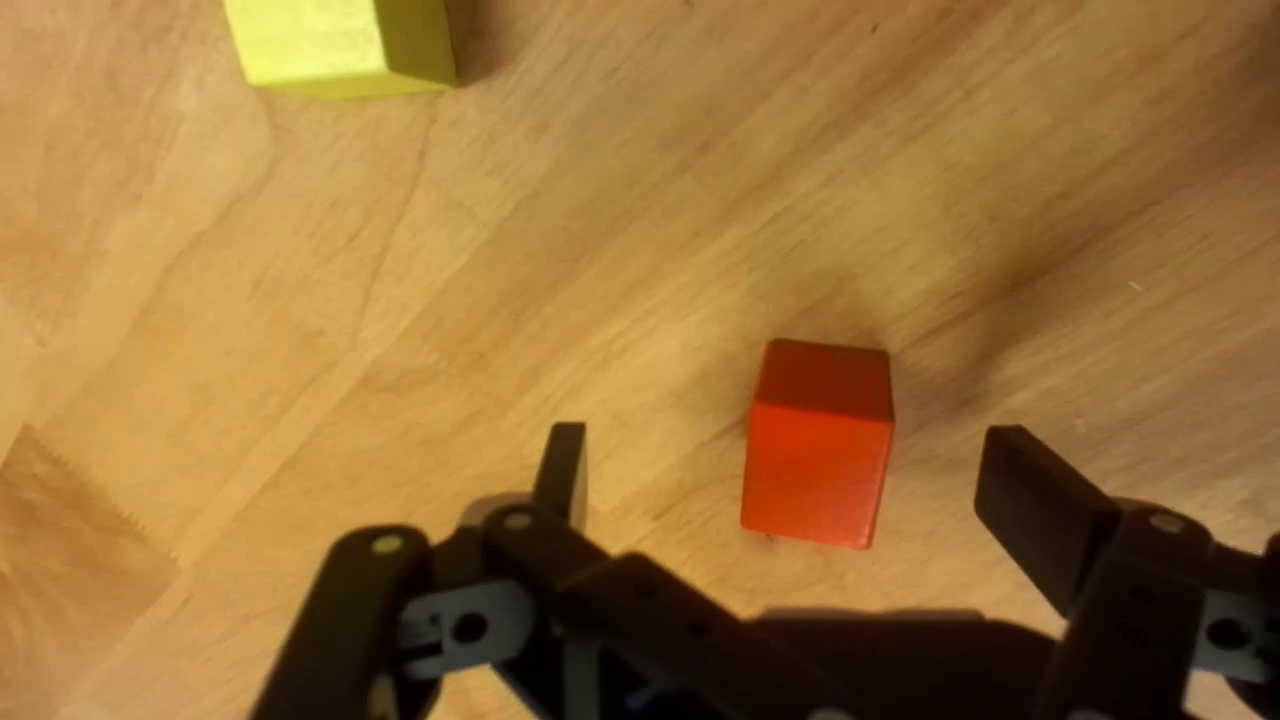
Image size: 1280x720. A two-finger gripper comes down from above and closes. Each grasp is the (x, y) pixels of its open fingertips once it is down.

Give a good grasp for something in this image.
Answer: [[713, 406], [929, 434]]

